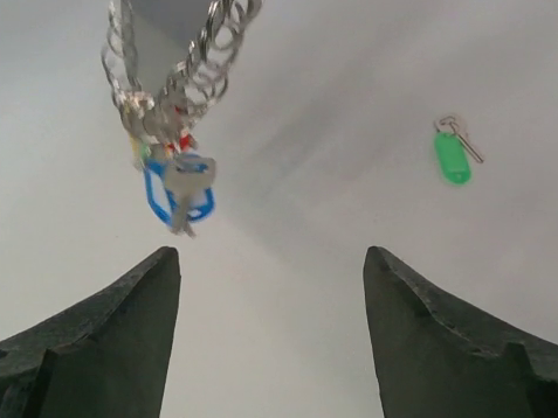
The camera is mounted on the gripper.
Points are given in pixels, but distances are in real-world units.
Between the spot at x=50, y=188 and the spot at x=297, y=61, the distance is 9 in.
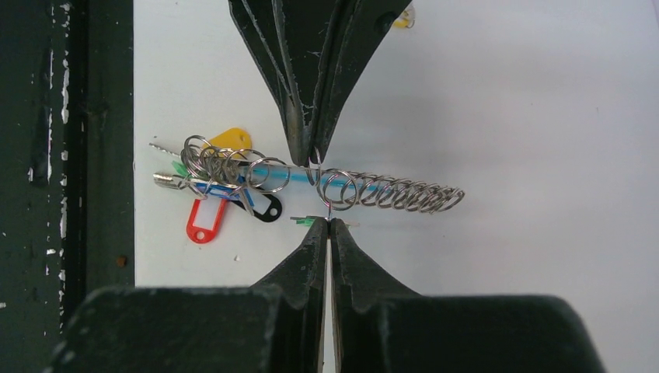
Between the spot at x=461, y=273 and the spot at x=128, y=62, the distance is 13 in.
